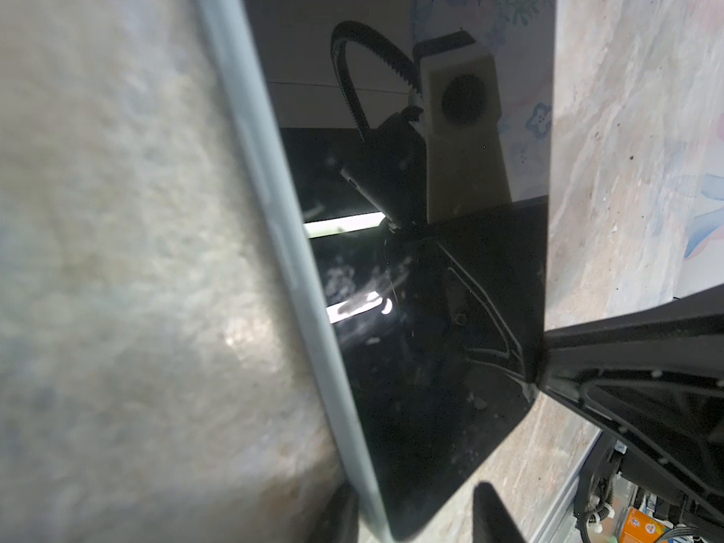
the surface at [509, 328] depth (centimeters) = 11.0
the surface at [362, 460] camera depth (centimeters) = 8.8
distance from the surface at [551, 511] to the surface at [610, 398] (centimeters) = 19.4
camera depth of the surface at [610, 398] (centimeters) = 11.7
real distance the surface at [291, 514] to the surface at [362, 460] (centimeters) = 1.8
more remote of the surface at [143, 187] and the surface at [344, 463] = surface at [344, 463]
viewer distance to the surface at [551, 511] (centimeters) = 25.7
